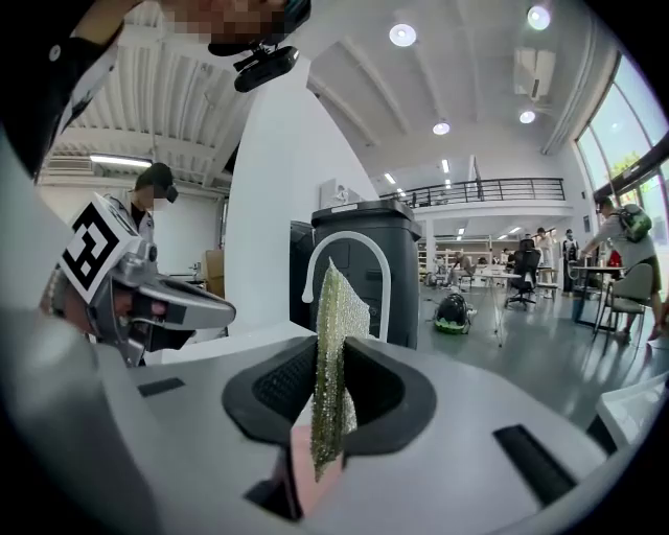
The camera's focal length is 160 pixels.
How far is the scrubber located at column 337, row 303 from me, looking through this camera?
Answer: approximately 0.11 meters
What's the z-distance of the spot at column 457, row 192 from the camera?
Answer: approximately 4.07 meters
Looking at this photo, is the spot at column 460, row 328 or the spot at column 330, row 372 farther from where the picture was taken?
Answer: the spot at column 460, row 328
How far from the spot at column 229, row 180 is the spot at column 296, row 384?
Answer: approximately 3.54 meters
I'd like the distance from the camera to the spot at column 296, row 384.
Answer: approximately 0.07 meters
